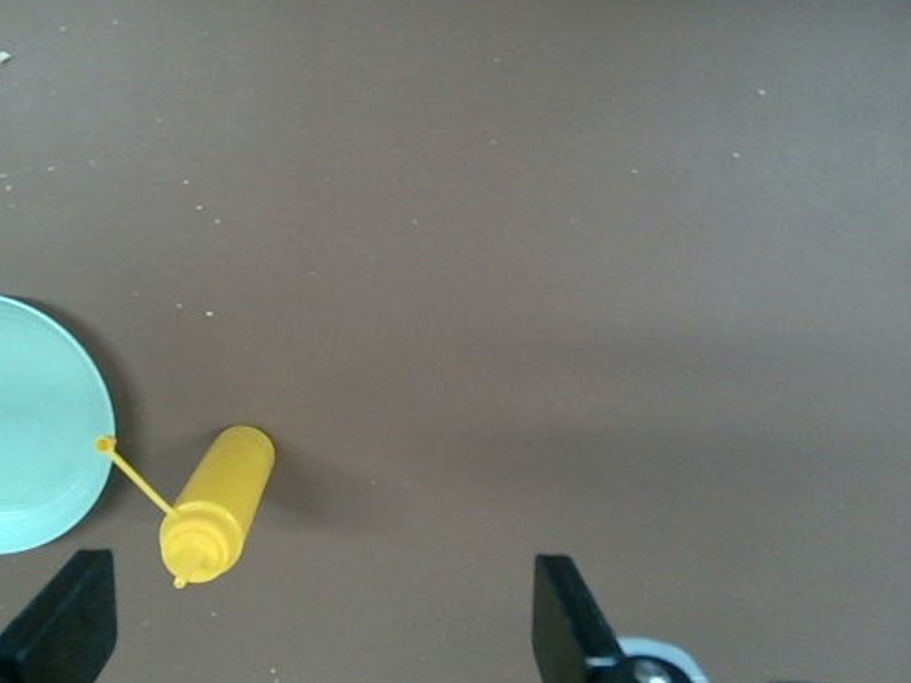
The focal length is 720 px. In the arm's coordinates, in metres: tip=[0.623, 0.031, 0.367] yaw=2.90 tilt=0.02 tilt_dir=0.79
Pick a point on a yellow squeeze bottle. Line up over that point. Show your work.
Yellow squeeze bottle: at (208, 520)
Where the gripper would land: (365, 324)
Offset right in the image: about -0.088 m
Offset up in the image: about -0.091 m
Image right, in the arm's axes = (cos(yaw), sin(yaw)) = (cos(2.90), sin(2.90)) = (-0.971, 0.239)
Image up, in the arm's axes = (-sin(yaw), cos(yaw)) = (-0.239, -0.971)
Move = offset right * image right + offset up * image up = -0.088 * (-0.971, 0.239) + (-0.091) * (-0.239, -0.971) = (0.107, 0.067) m
Goal = tip + move = (0.623, 0.031) + (0.107, 0.067) = (0.730, 0.098) m
Length of the move = sqrt(0.107^2 + 0.067^2) = 0.126 m
Already lined up (within 0.02 m)? 0.126 >= 0.02, so no
